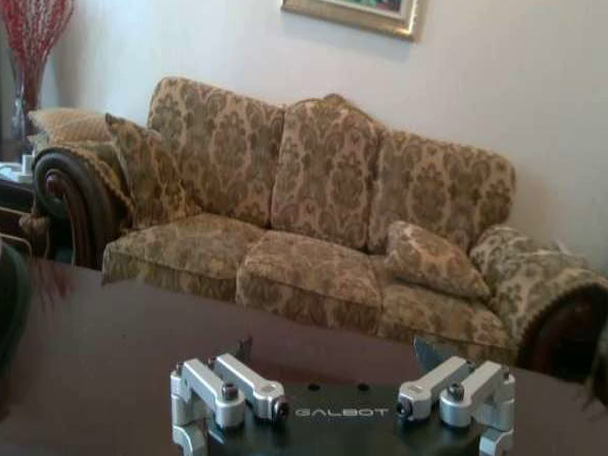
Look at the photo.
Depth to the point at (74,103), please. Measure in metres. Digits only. 2.22
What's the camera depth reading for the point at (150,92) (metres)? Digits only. 2.17
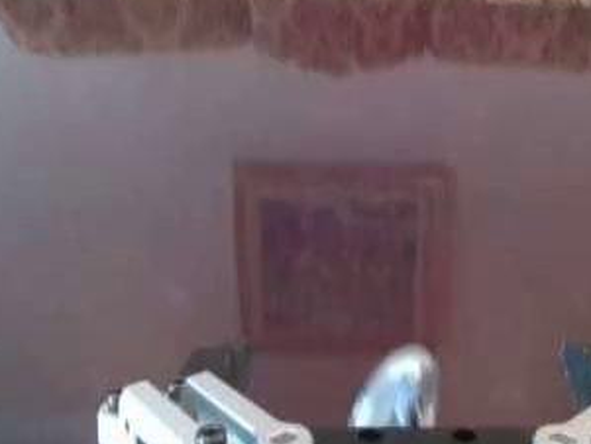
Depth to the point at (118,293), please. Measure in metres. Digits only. 0.41
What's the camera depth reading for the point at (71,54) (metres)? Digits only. 0.70
